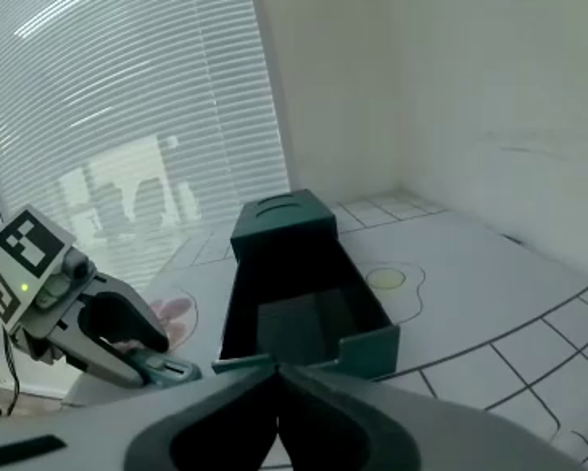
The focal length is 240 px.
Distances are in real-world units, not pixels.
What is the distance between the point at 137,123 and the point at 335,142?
21.07 inches

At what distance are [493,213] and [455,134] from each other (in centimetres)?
16.0

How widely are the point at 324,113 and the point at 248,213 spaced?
1.101 ft

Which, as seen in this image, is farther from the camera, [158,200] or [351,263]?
[158,200]

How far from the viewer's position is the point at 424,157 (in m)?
0.503

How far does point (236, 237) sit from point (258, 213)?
10.5 centimetres

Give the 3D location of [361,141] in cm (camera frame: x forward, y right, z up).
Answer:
(59.9, 17.4, 24.2)

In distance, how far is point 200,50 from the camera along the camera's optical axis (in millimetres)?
523

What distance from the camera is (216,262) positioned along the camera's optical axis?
434mm

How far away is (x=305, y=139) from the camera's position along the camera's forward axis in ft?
1.934

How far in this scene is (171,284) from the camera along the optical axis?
38.0 cm

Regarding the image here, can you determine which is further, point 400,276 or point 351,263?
point 400,276

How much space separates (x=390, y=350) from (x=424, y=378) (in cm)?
3.9

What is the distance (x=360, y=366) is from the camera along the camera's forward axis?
0.509ft

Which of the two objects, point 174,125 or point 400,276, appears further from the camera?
point 174,125

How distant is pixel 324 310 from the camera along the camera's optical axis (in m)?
0.258

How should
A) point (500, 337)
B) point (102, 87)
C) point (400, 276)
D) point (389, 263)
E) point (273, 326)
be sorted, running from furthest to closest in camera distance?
point (102, 87) > point (389, 263) > point (400, 276) > point (273, 326) > point (500, 337)

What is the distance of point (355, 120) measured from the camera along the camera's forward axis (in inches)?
22.89

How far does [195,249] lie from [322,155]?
0.386 metres

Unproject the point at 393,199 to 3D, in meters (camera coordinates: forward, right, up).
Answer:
(0.572, 0.243, 0.089)

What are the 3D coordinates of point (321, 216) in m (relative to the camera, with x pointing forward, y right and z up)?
(0.330, 0.037, 0.025)

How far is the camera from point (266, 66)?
1.782 feet

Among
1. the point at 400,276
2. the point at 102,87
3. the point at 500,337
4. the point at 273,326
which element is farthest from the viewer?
the point at 102,87
